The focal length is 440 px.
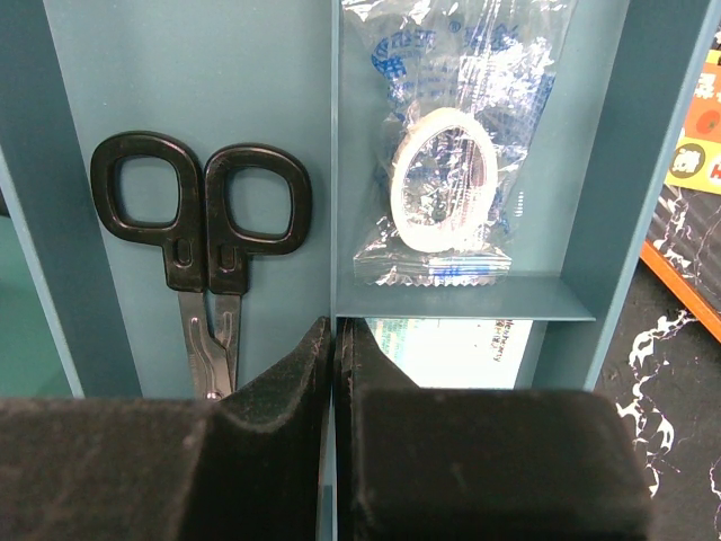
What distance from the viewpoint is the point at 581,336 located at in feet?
0.451

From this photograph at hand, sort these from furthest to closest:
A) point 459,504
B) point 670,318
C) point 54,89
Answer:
point 670,318 > point 54,89 > point 459,504

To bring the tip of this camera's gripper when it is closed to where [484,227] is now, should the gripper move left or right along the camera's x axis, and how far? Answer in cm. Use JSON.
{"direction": "right", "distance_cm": 4.6}

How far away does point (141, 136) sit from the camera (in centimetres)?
11.7

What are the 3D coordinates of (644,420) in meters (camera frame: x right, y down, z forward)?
(0.216, 0.111, 0.334)

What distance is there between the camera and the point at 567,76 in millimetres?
125

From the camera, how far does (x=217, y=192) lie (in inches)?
4.93

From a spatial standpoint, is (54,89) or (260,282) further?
(260,282)

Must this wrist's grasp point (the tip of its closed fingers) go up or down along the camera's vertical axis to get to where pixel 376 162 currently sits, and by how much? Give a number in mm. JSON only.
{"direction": "up", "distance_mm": 50}

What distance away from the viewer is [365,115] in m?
0.124

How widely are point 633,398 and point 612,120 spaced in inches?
10.99

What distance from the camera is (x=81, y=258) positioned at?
0.124 m

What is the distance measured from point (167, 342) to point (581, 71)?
0.154m

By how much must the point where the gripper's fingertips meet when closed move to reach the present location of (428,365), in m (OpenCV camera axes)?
(0.032, 0.016, 0.008)

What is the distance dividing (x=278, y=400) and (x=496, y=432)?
53 millimetres

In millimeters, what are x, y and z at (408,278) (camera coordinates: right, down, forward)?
(15, 1, 138)

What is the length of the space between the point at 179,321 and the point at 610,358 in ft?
0.999

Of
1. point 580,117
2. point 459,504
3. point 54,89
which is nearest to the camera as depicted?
point 459,504

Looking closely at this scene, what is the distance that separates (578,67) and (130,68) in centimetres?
12.2

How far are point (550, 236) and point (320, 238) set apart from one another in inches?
2.90

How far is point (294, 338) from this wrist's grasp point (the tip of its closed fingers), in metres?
0.017

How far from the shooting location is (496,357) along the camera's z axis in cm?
15.5

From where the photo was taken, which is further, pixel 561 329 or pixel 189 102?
pixel 561 329

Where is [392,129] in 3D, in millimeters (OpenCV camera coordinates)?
(9, -41, 125)

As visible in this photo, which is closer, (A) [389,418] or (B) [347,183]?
(A) [389,418]

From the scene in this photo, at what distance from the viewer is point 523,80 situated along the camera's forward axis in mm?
121

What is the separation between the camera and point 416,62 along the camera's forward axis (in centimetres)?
11.7
